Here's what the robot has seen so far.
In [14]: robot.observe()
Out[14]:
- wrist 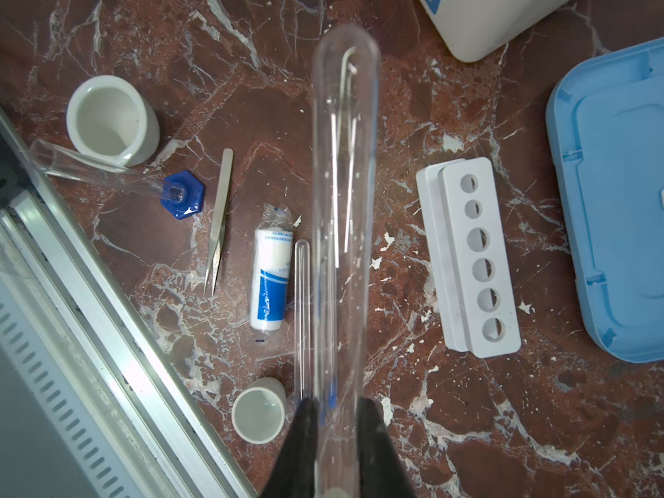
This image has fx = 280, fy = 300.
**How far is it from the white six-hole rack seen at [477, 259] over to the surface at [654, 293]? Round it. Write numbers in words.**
eighteen centimetres

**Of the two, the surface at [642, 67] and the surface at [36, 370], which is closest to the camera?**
the surface at [642, 67]

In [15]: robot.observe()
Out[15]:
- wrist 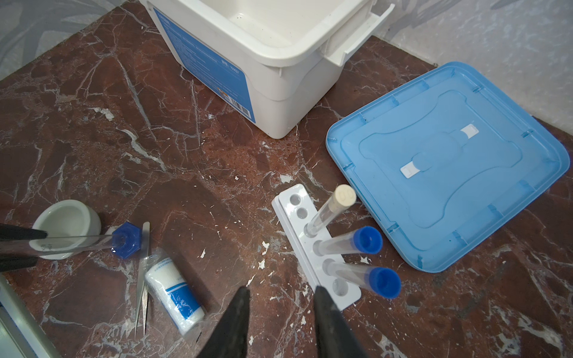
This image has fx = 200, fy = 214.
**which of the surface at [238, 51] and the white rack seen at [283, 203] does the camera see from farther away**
the white rack seen at [283, 203]

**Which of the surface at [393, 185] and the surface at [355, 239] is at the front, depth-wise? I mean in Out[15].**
the surface at [355, 239]

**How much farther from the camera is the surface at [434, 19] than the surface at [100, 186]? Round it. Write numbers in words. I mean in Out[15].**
eight centimetres

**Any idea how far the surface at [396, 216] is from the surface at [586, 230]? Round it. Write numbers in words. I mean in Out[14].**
seventeen centimetres

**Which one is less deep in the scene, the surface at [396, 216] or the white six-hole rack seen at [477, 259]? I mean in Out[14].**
the white six-hole rack seen at [477, 259]

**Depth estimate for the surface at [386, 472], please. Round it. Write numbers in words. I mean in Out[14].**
six centimetres

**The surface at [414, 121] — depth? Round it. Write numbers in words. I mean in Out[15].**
thirty-five centimetres

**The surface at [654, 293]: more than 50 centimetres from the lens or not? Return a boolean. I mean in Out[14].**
false

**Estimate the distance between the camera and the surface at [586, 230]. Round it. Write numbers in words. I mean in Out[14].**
twenty-five centimetres

